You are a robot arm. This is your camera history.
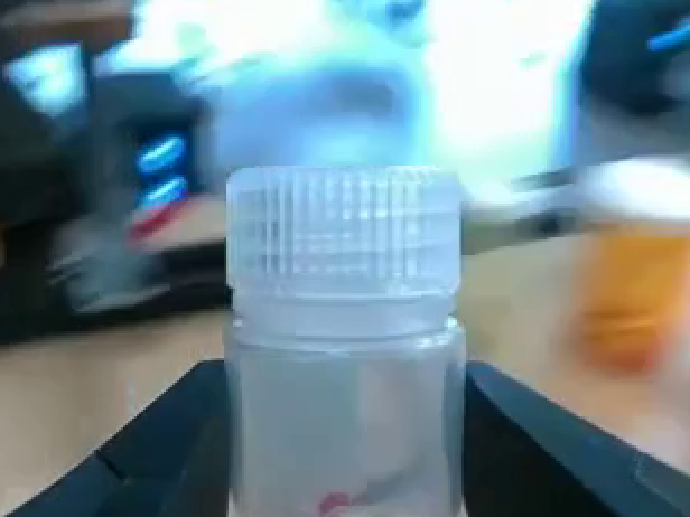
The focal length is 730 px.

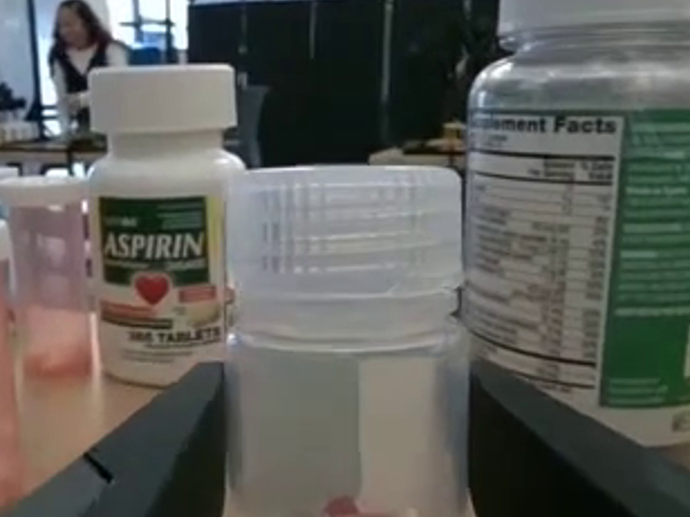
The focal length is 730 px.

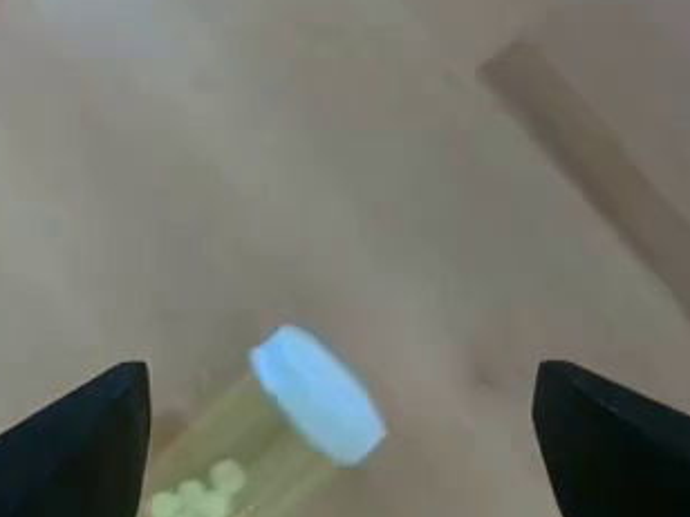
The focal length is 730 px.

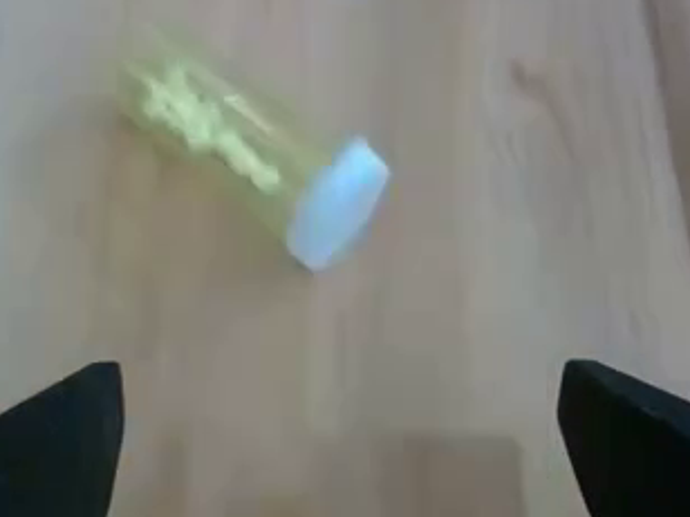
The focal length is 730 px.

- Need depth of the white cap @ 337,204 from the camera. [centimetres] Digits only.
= 15.2
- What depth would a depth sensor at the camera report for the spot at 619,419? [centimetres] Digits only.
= 9.2
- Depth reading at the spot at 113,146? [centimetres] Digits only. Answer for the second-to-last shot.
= 15.1
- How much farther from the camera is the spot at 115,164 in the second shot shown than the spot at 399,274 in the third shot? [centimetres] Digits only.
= 5.7
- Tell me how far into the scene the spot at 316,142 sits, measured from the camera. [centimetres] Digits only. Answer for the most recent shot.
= 17.2
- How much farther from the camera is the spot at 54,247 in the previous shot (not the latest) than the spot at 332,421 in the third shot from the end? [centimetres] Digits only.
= 6.2
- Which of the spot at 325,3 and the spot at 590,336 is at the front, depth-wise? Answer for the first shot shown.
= spot at 590,336
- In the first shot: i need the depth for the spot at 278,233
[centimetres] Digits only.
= 9.0
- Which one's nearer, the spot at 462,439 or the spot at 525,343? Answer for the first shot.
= spot at 462,439
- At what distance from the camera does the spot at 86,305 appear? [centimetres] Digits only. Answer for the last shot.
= 15.4
